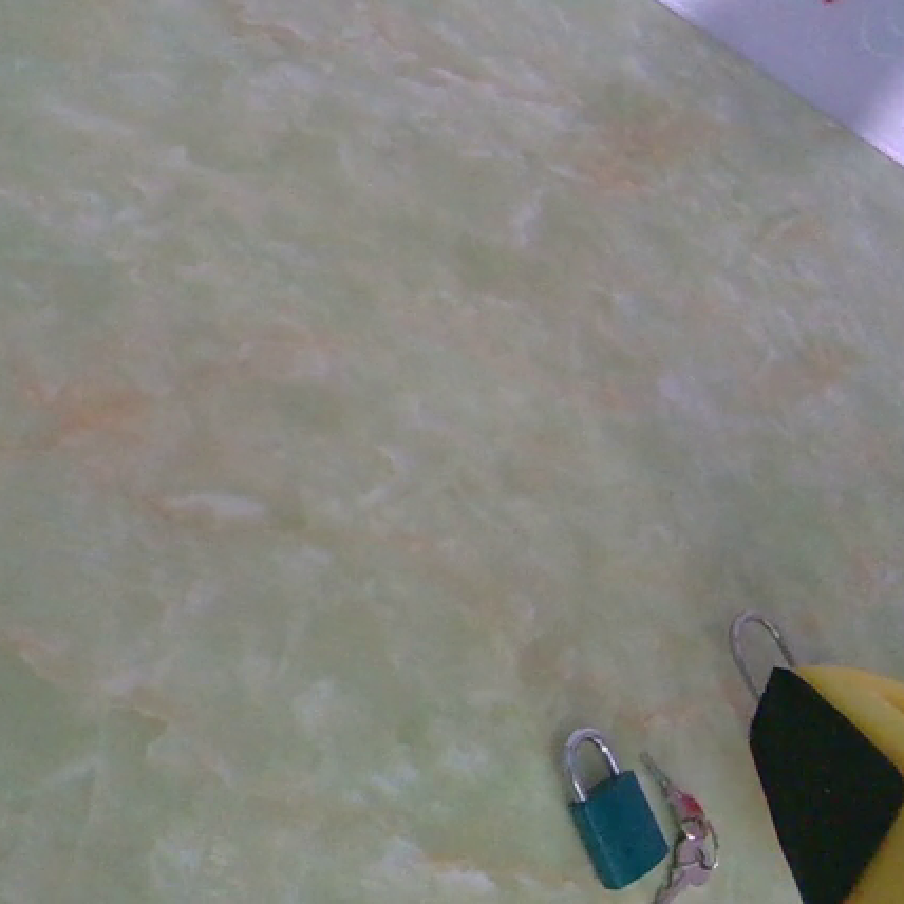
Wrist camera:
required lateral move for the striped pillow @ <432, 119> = not in frame
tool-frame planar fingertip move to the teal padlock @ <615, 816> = right 76 mm, down 155 mm
